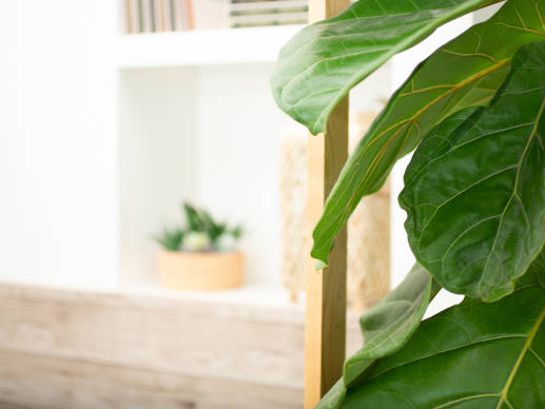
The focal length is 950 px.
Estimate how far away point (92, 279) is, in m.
2.000
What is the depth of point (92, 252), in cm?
200.5
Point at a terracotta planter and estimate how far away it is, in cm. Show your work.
Position in the image: (200, 270)
Opposite edges: (159, 270), (244, 270)
Size in the image = 244 - 159 = 85 px
True size: about 17.7 cm
Depth = focal length * true size / size in the image = 950 * 17.7 / 85 = 197.8 cm
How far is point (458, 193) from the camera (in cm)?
102.5
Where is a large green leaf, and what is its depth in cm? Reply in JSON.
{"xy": [441, 98], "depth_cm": 109.7}
